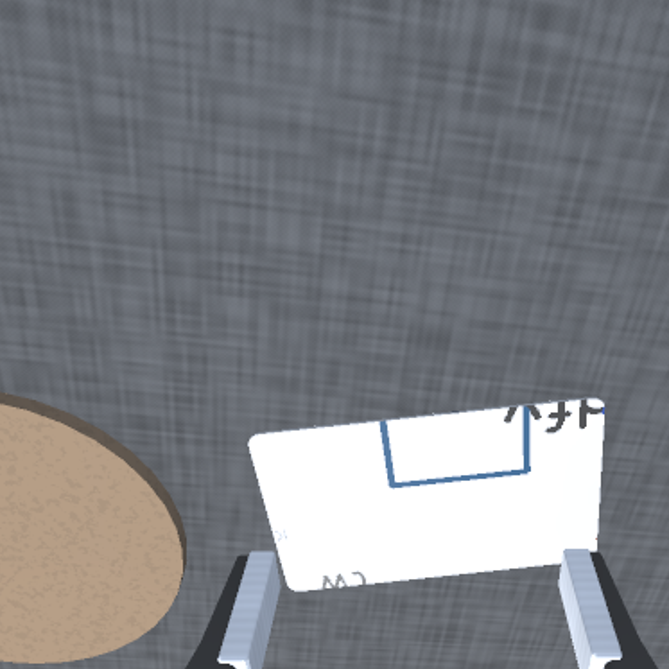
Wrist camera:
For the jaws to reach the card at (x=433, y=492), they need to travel 4 mm right, 2 mm up and 22 mm forward.
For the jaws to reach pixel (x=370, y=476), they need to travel 12 mm left, 8 mm up and 21 mm forward.
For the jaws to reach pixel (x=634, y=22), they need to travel 38 mm right, 109 mm up and 26 mm forward.
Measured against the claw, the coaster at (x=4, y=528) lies left.
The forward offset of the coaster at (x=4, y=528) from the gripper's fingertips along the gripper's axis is 14 mm.
